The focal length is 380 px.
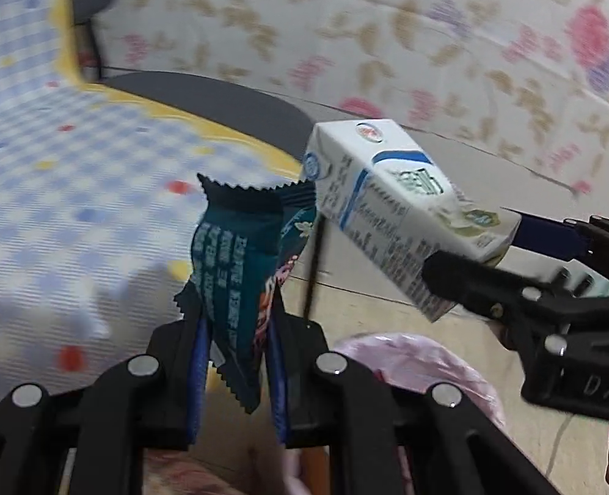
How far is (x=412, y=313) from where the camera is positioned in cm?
85.7

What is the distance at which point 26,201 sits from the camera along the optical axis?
0.705 ft

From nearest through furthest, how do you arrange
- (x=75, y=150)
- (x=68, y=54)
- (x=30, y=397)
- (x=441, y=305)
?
(x=30, y=397)
(x=441, y=305)
(x=75, y=150)
(x=68, y=54)

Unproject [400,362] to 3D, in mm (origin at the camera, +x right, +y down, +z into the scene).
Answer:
(126, 146, 457)

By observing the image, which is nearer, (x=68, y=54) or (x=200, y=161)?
(x=200, y=161)

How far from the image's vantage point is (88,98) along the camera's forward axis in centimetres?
36.3

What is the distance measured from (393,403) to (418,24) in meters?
0.566

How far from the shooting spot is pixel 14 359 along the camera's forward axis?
0.141 m

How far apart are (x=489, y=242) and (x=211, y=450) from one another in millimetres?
570

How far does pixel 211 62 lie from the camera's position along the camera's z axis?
55.7 centimetres

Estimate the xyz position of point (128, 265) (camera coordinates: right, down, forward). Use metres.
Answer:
(-0.101, 0.012, 0.201)

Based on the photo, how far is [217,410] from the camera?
603 mm

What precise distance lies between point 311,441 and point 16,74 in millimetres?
506

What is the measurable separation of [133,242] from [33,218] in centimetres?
7.7

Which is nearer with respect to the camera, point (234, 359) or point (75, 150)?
point (234, 359)

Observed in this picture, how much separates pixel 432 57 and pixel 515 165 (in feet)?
0.840

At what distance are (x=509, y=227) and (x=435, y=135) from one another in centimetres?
48.2

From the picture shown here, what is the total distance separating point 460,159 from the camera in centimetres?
61.5

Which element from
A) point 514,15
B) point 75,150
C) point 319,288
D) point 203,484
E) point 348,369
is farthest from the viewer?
point 319,288

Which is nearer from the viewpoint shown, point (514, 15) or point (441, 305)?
point (441, 305)

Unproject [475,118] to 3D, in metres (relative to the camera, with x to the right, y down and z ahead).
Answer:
(0.297, -0.203, 0.563)

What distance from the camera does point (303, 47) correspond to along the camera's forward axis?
526mm

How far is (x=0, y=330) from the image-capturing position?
0.142 meters
